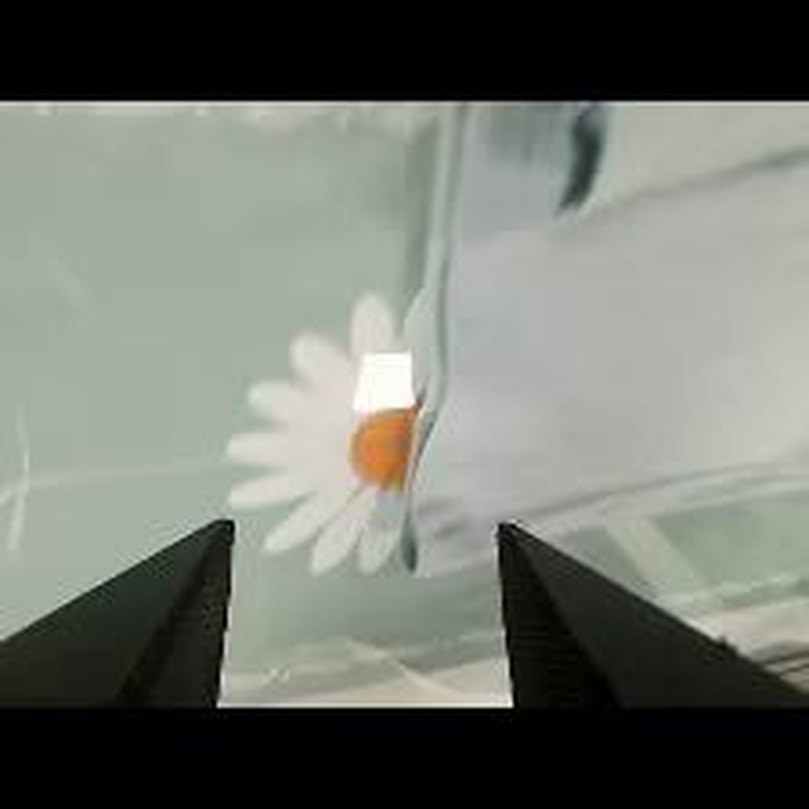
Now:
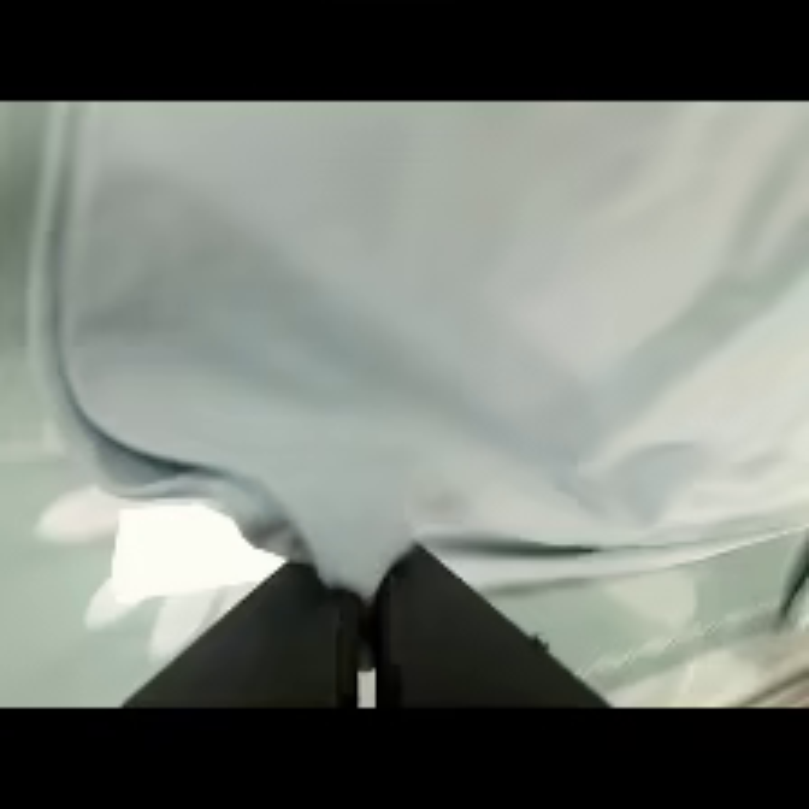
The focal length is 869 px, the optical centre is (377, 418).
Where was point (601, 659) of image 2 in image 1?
[696, 599]
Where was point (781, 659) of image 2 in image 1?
out of view
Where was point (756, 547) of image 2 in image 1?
out of view
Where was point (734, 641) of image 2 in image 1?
out of view
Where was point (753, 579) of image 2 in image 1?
out of view
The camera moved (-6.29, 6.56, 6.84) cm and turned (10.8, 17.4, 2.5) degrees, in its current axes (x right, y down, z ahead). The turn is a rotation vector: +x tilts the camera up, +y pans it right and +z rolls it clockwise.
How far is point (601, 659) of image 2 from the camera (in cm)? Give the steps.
In image 1: (696, 599)
Lens distortion: small
Without the rotation = (696, 599) rotated by (-10.8, -17.4, -2.5) degrees = (439, 754)
Disparity in x = 439 - 601 = -162 px
Pixels from centre = 439 - 377 = 62 px
Depth = (focal length · move right - pixels from centre · move ahead) / disparity = (869 · (-6.29) - 62 · 6.84) / (-162) = (-5466.01 - 424.08) / (-162) = -5890.09 / (-162) = 36.4 cm
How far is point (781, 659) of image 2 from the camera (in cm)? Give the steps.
In image 1: out of view, so can't triangulate
Depth ≈ 50.1 cm
